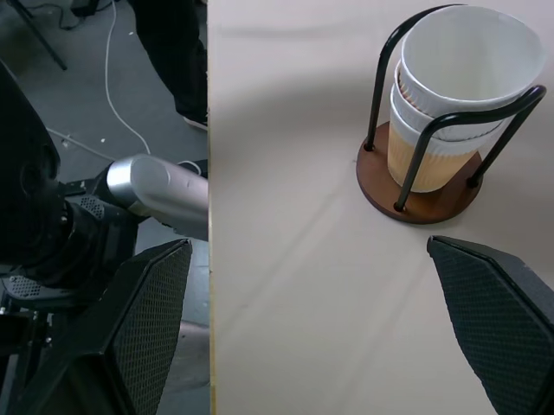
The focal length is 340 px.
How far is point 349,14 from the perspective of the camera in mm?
411

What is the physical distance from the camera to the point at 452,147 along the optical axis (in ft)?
0.693

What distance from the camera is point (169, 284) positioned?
3.37 inches

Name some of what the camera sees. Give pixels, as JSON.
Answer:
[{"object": "wire cup holder", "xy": [421, 186]}]

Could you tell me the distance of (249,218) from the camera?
1.033ft

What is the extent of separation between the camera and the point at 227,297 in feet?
0.946

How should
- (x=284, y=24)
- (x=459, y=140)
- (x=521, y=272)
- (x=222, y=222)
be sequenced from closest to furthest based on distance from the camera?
(x=521, y=272) < (x=459, y=140) < (x=222, y=222) < (x=284, y=24)

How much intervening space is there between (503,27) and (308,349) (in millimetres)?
251

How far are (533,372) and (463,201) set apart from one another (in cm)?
25.1

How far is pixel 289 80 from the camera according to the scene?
0.378 metres

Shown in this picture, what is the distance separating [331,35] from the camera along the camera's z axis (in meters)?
0.399

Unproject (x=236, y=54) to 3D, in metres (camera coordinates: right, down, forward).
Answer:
(-0.041, -0.184, 0.407)

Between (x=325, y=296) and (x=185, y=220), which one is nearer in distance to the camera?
(x=325, y=296)

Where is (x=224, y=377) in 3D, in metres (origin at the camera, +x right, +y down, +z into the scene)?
(-0.036, 0.133, 0.265)

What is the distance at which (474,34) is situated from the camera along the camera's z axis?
21.0 centimetres

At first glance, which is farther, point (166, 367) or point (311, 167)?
point (311, 167)

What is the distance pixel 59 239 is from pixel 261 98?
0.822 feet

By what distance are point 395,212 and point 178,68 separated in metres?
1.019
